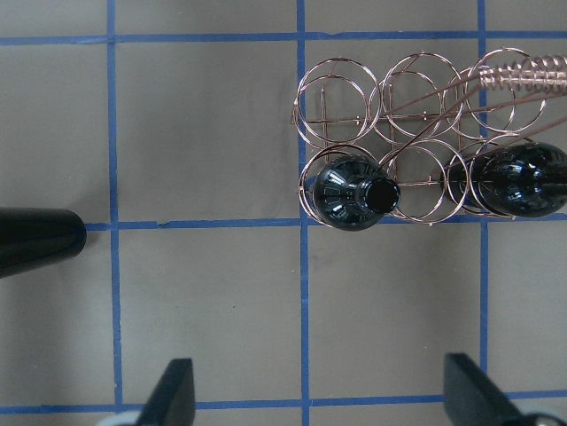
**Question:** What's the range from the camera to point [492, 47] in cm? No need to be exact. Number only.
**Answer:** 53

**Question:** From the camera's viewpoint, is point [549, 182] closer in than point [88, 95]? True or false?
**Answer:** true

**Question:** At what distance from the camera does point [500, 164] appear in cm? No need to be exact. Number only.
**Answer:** 39

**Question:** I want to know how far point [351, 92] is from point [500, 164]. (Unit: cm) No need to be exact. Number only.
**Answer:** 22

